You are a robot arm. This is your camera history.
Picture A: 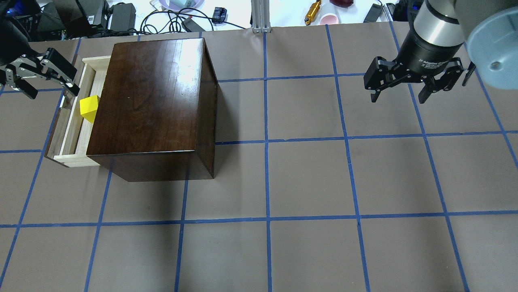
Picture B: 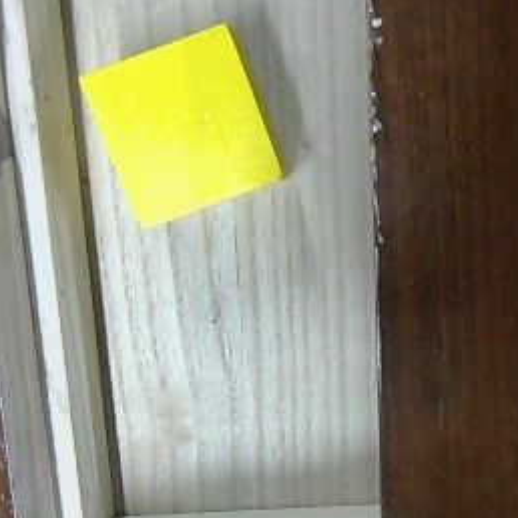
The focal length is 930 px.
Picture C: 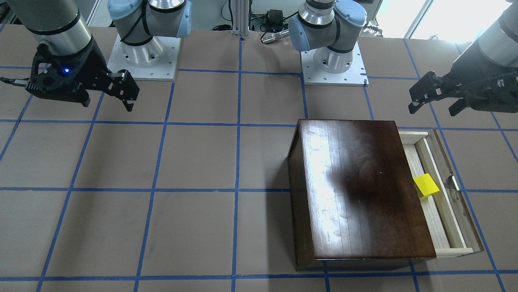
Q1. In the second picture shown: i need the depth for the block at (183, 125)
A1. Around 29 cm.

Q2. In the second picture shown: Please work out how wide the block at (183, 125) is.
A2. Around 5 cm.

